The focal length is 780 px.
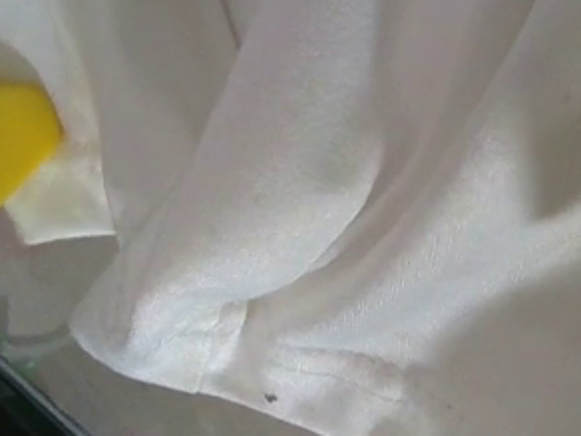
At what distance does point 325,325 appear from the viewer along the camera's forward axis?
0.14 m

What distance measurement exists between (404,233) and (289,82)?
29mm

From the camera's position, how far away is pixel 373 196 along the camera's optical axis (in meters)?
0.13

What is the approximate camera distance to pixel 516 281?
11.2cm

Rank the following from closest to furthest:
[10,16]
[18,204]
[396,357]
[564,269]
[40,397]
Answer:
[564,269]
[396,357]
[10,16]
[18,204]
[40,397]

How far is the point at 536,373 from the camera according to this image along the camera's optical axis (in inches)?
4.52

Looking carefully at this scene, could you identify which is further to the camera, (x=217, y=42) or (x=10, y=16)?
(x=10, y=16)

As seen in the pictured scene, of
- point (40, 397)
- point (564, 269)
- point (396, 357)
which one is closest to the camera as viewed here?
point (564, 269)

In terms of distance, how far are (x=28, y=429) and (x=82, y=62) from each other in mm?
264

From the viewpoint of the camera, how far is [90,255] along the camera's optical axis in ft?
0.82

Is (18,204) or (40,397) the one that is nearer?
(18,204)

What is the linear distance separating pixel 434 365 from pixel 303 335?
2.6 cm

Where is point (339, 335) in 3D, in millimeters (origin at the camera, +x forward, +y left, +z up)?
(140, -9, -21)

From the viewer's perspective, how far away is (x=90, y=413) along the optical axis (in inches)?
12.54

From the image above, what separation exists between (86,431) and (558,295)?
0.888ft

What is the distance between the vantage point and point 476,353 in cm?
12.4

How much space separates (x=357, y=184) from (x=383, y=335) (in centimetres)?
3.0

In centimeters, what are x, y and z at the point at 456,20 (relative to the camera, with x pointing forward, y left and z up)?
(10.4, -2.2, 2.6)

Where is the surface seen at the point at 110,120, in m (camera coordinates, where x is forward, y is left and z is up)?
(0.168, 0.036, 0.020)

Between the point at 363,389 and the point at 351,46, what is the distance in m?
0.07

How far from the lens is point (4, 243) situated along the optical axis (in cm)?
32.6

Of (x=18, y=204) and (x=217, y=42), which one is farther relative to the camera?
(x=18, y=204)

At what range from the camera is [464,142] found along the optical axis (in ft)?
0.35
